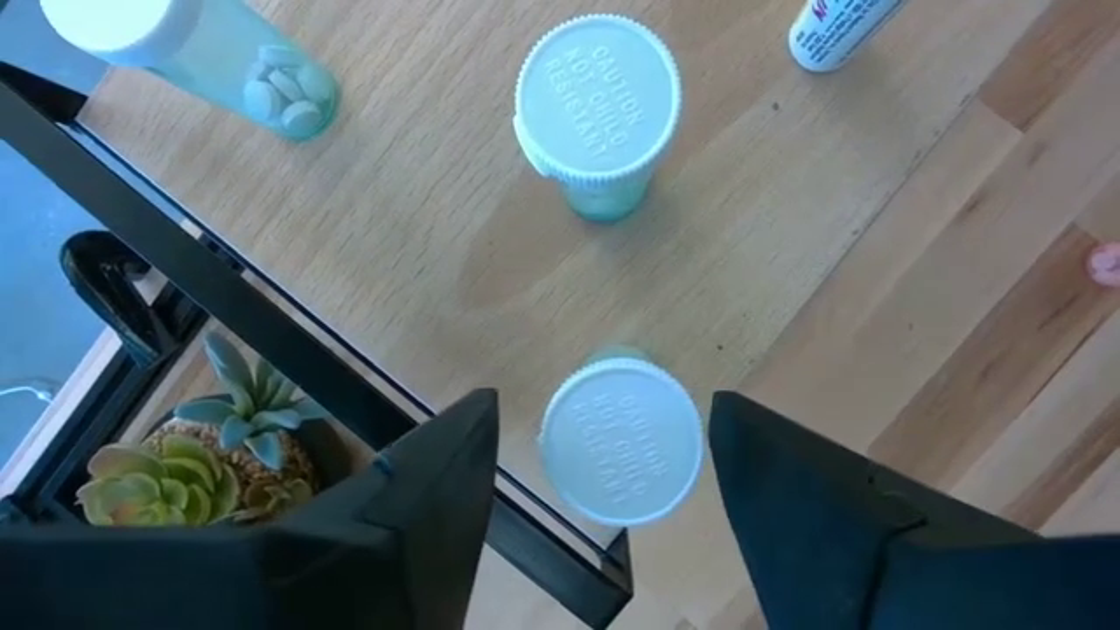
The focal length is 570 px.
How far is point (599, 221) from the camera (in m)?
0.148
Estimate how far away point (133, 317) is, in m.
0.285
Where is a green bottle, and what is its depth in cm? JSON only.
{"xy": [622, 443], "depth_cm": 9.0}
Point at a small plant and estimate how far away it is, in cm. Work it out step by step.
Location: (195, 462)
Edge pixels: (85, 484), (234, 478)
Apparent size = sqrt((234 - 85)**2 + (484 - 478)**2) = 149 px
Real size ~ 6.0 cm
Depth = focal length * real size / apparent size = 570 * 6.0 / 149 = 23.0 cm
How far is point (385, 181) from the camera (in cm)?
15.5
